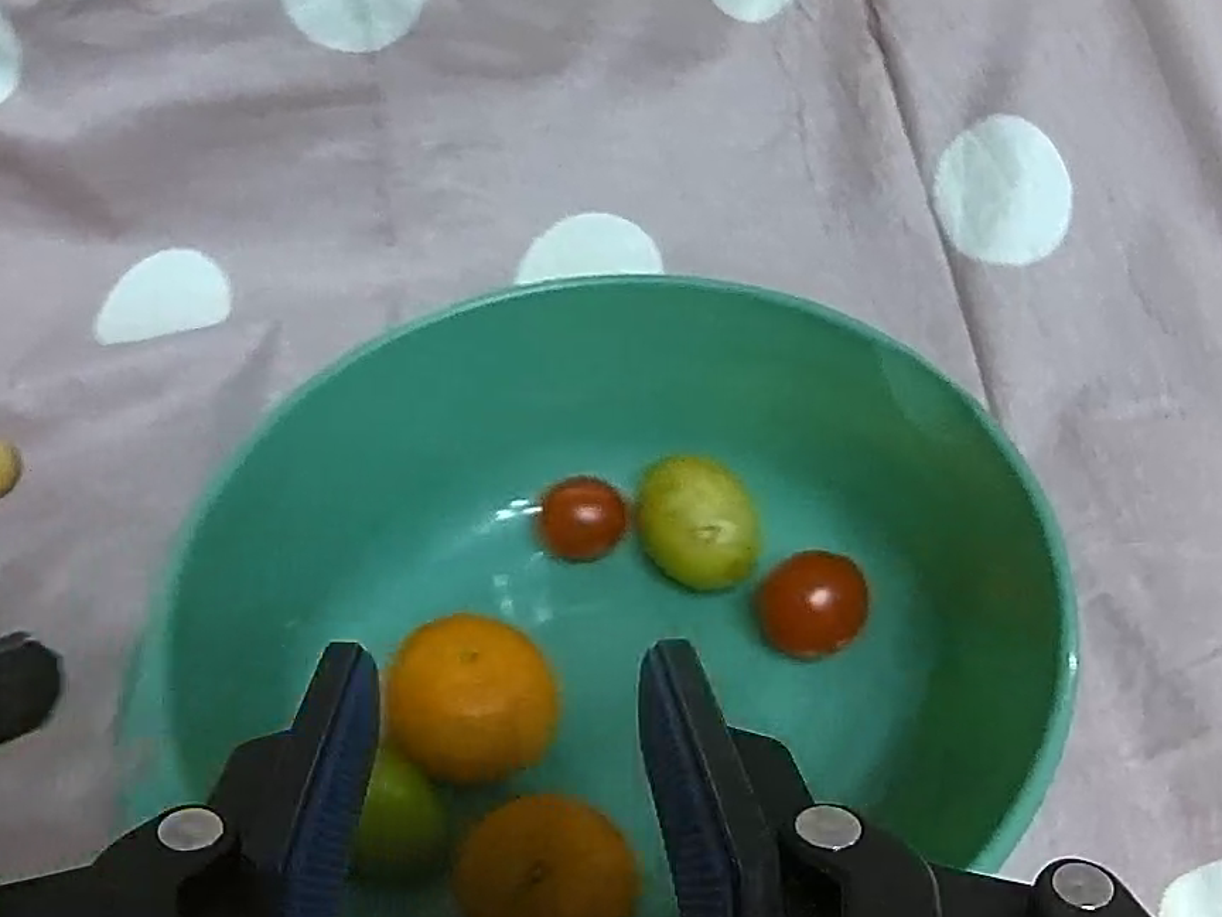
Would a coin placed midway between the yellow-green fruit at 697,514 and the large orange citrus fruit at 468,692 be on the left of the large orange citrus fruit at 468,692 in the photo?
no
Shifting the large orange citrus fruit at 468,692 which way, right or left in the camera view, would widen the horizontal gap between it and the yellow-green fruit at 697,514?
left
